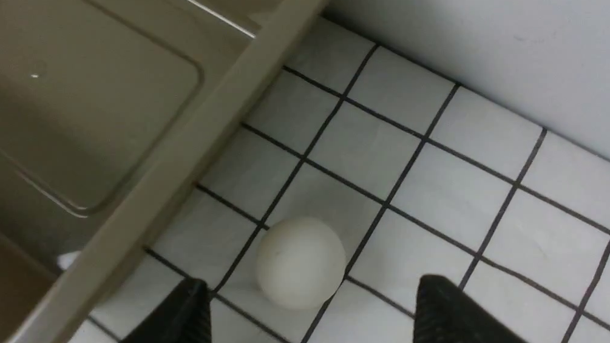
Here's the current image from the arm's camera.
### Depth check: which is nearer the camera, the surface at x=474, y=181 or the surface at x=106, y=247?
Of the surface at x=474, y=181 and the surface at x=106, y=247, the shallower in depth is the surface at x=106, y=247.

### Depth check: which is nearer the camera, the surface at x=77, y=53 or the surface at x=585, y=101?
Of the surface at x=77, y=53 and the surface at x=585, y=101, the shallower in depth is the surface at x=585, y=101.

### Depth check: which is nearer the camera, the surface at x=579, y=19 or the surface at x=232, y=292?
Of the surface at x=579, y=19 and the surface at x=232, y=292, the shallower in depth is the surface at x=579, y=19.

### How far off is the surface at x=555, y=70 from whoever took this picture?
From where the picture was taken, the surface at x=555, y=70 is about 25.2 cm away.

